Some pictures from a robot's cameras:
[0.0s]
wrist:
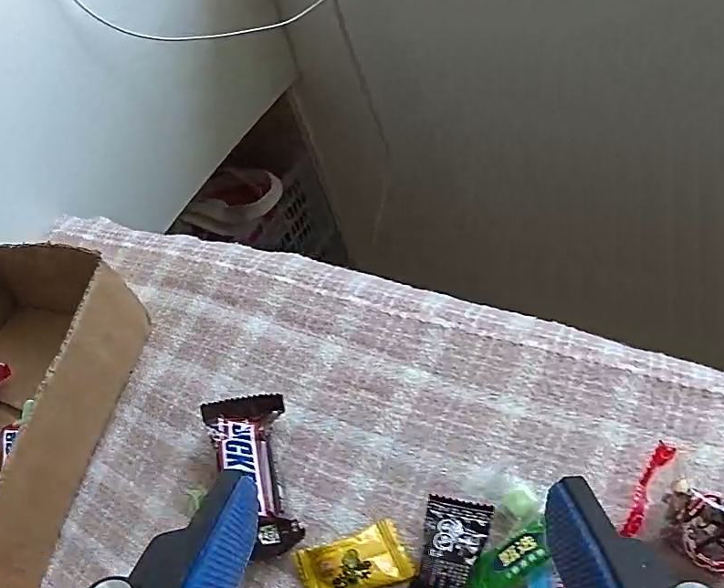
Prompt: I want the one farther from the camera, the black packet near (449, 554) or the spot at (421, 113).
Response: the spot at (421, 113)

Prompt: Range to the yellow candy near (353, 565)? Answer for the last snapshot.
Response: 21.4 cm

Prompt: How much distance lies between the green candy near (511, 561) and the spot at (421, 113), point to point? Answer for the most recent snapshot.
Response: 57.6 cm

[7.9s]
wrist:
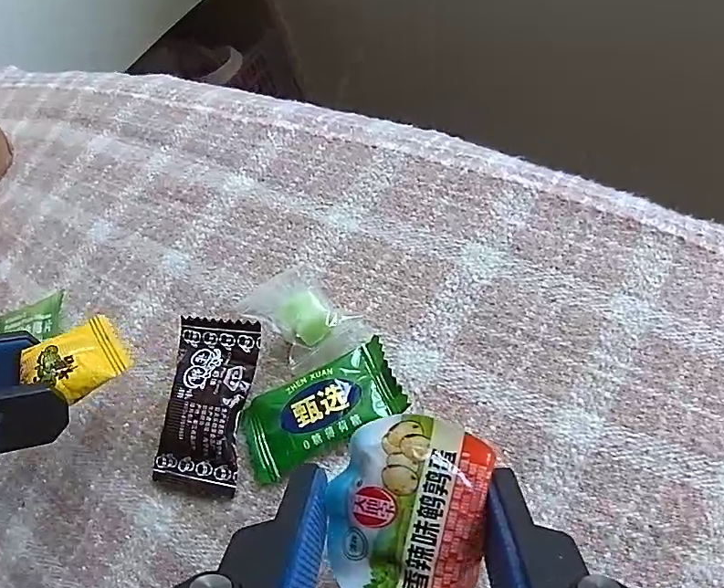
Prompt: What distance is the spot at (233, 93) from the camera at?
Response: 25.1 cm

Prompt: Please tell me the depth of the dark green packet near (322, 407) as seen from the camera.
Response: 15.0 cm

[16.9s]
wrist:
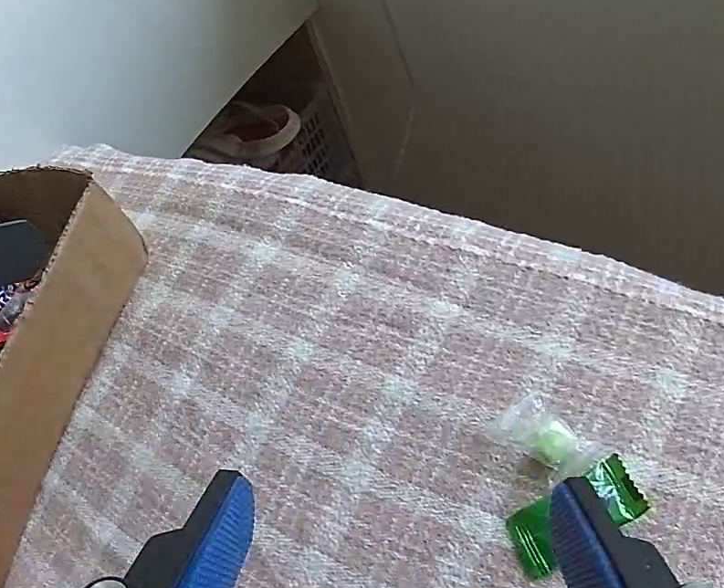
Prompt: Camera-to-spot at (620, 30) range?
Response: 47.8 cm

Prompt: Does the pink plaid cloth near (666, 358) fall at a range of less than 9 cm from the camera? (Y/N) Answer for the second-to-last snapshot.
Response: N

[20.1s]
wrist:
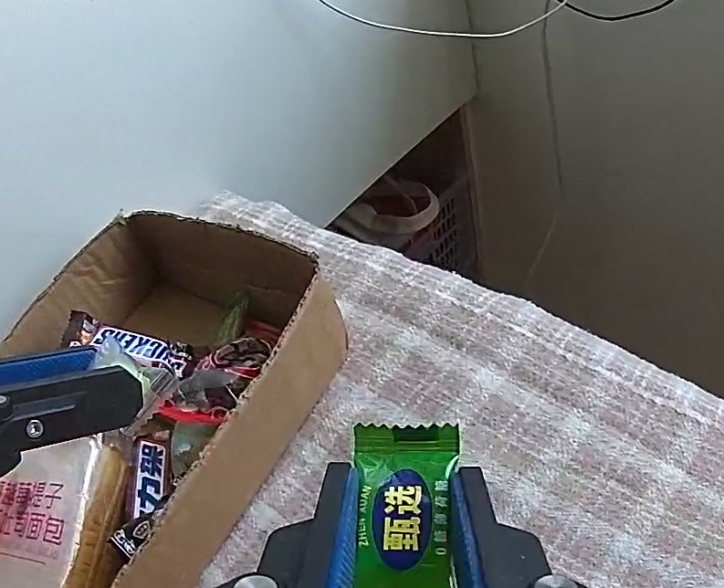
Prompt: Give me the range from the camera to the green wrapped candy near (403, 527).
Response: 11.3 cm

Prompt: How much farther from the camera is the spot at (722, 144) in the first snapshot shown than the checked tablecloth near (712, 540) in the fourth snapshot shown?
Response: 31.3 cm

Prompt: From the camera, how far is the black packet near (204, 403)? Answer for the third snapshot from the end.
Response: 15.5 cm

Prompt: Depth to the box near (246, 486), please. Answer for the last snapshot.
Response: 23.8 cm

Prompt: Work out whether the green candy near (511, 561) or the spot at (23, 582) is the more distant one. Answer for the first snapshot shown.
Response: the spot at (23, 582)

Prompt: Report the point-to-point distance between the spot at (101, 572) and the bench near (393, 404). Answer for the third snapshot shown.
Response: 15.2 cm

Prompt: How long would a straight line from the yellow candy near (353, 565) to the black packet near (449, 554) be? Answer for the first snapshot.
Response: 4.0 cm

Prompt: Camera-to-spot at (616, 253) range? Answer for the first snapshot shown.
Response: 68.9 cm

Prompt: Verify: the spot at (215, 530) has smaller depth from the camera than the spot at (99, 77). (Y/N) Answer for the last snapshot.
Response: Y

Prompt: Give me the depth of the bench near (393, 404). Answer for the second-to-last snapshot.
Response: 21.9 cm

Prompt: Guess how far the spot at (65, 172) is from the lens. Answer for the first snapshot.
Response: 46.9 cm

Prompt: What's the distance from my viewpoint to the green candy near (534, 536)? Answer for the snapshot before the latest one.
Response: 17.4 cm

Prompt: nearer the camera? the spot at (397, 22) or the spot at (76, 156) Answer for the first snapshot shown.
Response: the spot at (76, 156)

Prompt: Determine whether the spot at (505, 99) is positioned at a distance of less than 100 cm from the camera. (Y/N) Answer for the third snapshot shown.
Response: Y

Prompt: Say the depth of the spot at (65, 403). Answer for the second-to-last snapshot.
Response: 25.3 cm

